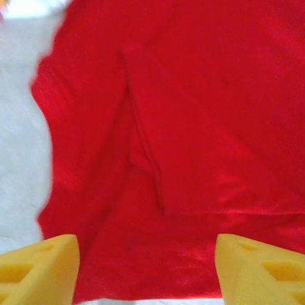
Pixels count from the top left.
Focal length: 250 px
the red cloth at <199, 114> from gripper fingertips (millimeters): 172
